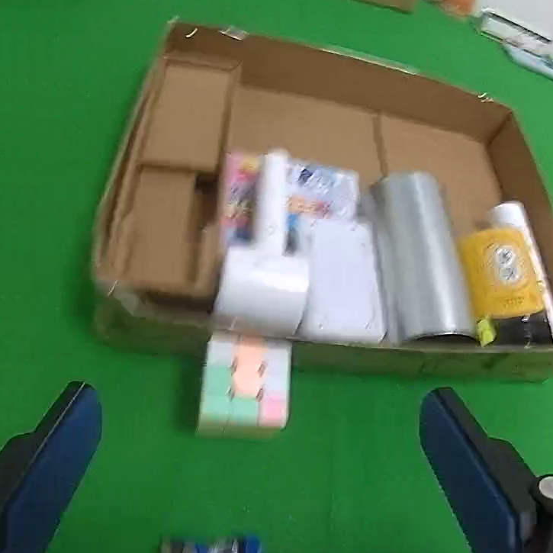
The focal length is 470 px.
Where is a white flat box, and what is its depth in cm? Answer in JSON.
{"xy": [344, 288], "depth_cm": 36.4}
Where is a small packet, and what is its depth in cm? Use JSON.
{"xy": [523, 36], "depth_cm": 80.5}
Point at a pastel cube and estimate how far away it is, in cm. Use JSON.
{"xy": [245, 387], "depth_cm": 29.9}
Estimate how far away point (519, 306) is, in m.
0.335
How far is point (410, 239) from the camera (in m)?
0.360
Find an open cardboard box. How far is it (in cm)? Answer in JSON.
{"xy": [524, 160], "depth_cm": 48.1}
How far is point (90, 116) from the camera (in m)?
0.478
